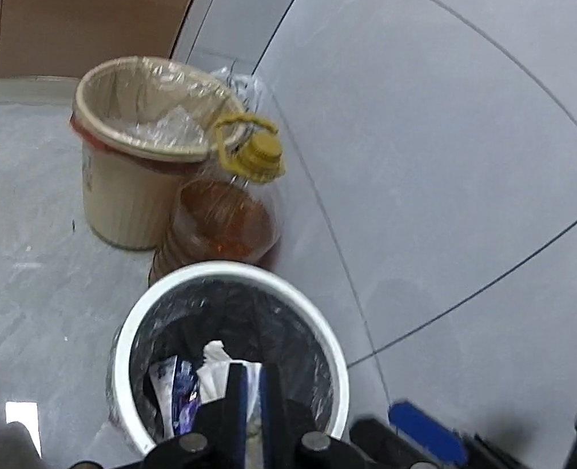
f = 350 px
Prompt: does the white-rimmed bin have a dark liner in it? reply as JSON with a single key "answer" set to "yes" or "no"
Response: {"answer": "yes"}

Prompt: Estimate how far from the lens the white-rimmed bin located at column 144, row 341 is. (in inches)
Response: About 11.9 in

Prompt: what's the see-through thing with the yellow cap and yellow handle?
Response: It's a large plastic bottle.

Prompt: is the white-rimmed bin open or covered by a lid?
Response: The white-rimmed bin is open, with no lid over it.

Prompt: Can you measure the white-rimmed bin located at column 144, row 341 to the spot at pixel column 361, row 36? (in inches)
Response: About 17.8 in

